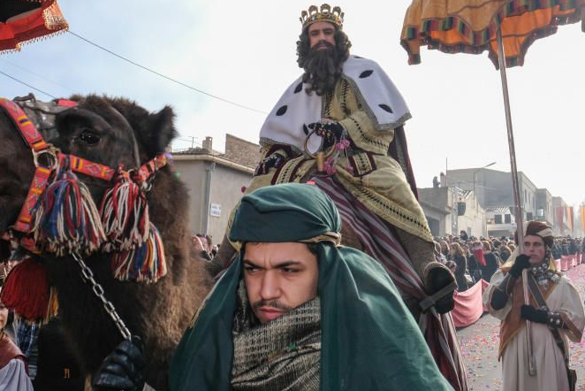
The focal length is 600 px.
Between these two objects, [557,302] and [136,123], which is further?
[557,302]

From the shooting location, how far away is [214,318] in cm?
218

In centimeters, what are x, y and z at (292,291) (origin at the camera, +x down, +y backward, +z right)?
(35, -223, 0)

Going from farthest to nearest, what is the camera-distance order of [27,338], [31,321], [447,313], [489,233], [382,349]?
[489,233], [27,338], [447,313], [31,321], [382,349]

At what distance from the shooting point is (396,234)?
11.5ft

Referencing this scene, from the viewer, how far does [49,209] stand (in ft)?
7.51

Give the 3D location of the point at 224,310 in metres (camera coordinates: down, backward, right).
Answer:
(0.42, -2.21, -0.25)

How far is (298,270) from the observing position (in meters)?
2.25

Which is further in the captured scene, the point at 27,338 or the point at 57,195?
the point at 27,338

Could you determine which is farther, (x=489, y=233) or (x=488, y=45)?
(x=489, y=233)

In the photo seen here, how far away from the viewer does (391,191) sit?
11.1 feet

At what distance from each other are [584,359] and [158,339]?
12.4m

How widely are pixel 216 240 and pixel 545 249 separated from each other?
1767 centimetres

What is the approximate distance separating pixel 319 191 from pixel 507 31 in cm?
516

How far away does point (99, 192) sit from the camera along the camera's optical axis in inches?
97.8

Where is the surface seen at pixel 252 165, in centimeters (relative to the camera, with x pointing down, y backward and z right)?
(-135, -2720, -183)

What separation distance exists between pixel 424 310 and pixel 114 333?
5.31 ft

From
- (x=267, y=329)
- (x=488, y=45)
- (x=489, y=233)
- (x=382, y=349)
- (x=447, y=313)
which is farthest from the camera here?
(x=489, y=233)

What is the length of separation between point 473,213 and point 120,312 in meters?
56.6

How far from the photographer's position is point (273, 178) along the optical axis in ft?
12.1

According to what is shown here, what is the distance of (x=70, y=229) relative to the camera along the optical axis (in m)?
2.27

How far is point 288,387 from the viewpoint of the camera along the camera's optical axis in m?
2.09

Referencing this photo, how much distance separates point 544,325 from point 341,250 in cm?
460
